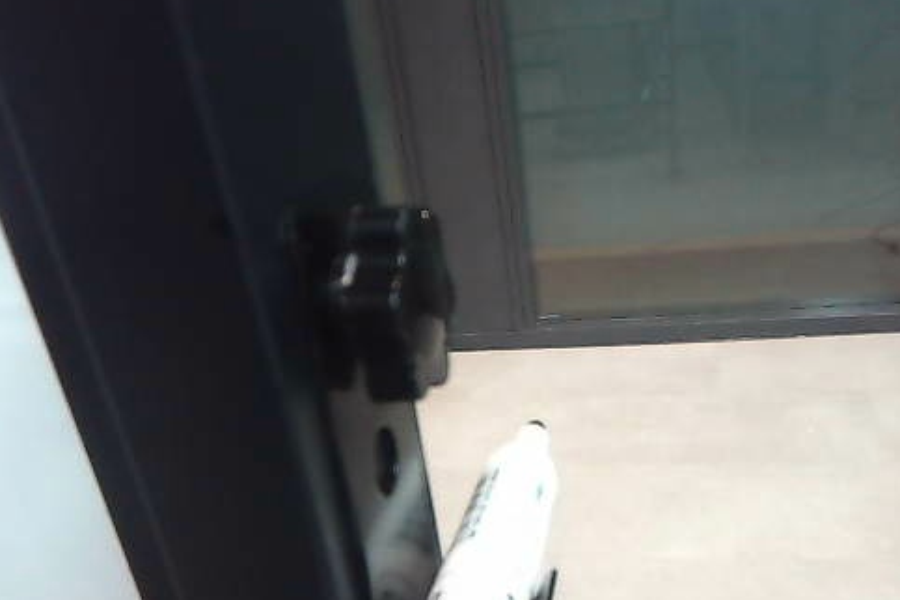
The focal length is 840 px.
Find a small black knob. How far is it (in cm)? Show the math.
Location: (390, 286)
Edges: (391, 207), (391, 399)
Span in the image = 399 - 207 = 192 px
Actual span ≈ 2.1 cm
Distance = focal length * actual span / span in the image = 840 * 2.1 / 192 = 9.2 cm
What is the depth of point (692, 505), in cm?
158.5
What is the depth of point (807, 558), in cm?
140.8
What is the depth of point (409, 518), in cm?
12.2
